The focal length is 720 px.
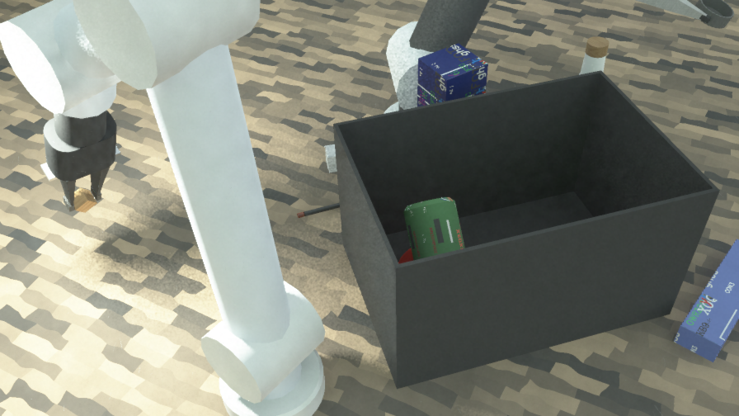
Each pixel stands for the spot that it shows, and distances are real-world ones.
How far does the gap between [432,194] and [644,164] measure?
290 mm

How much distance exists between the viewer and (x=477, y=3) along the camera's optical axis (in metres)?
1.046

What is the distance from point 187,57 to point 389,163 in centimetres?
47.6

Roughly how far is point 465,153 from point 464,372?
30.3cm

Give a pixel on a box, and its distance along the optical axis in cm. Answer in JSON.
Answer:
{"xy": [713, 310], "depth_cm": 91.0}

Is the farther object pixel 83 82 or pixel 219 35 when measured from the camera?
pixel 83 82

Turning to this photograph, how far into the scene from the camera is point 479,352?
34.63 inches

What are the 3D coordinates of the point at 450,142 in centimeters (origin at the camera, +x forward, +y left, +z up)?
(98.6, -11.2, 9.0)

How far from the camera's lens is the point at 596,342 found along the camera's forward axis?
0.923 meters

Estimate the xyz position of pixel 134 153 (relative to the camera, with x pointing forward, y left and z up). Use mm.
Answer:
(1238, 405, 93)

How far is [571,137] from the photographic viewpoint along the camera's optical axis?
41.24 inches

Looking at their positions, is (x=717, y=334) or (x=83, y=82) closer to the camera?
(x=83, y=82)

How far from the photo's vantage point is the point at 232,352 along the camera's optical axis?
751 millimetres

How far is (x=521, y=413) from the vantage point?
0.851 meters

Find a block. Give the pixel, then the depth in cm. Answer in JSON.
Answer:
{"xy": [83, 200], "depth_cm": 94.6}

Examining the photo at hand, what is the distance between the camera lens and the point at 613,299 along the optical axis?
34.93 inches

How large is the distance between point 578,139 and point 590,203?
102 mm

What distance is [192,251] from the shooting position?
106.4 cm

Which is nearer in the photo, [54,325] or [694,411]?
[694,411]

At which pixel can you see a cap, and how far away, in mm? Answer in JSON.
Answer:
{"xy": [716, 12], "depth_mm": 1165}

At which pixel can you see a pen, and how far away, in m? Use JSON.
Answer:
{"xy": [318, 210], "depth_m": 1.110}
